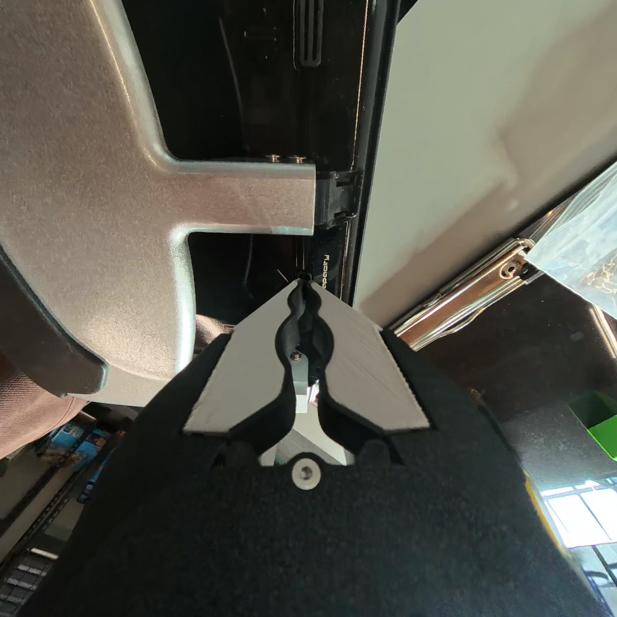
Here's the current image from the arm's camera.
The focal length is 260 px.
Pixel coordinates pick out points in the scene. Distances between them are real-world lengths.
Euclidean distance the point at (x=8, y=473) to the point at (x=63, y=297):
242.7 cm
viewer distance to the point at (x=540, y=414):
22.1 cm
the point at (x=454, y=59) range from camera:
11.5 cm
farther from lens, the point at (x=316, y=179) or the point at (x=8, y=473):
the point at (x=8, y=473)
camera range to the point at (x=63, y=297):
11.2 cm
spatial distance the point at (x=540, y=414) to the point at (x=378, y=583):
26.6 cm
